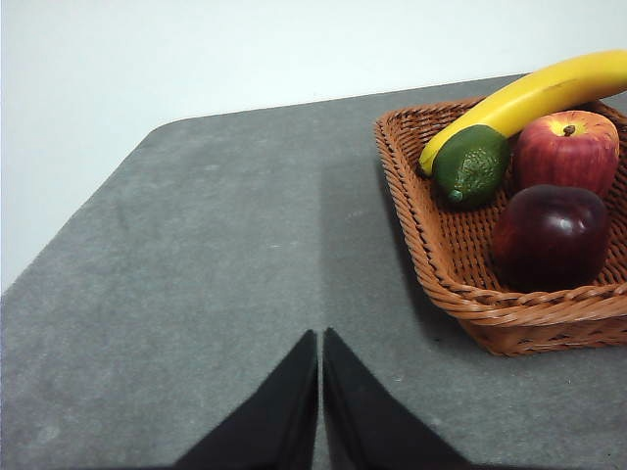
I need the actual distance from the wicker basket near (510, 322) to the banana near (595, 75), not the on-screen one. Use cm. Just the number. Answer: 26.3
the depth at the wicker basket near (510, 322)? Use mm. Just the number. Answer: 203
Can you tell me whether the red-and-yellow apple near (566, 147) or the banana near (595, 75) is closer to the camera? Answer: red-and-yellow apple
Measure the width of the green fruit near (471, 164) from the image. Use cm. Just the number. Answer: 5.3
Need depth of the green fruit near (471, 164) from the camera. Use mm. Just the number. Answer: 335
